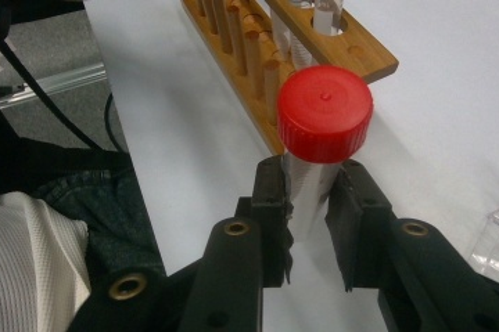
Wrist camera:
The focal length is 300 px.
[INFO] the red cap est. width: 1.5 cm
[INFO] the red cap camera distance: 5.1 cm
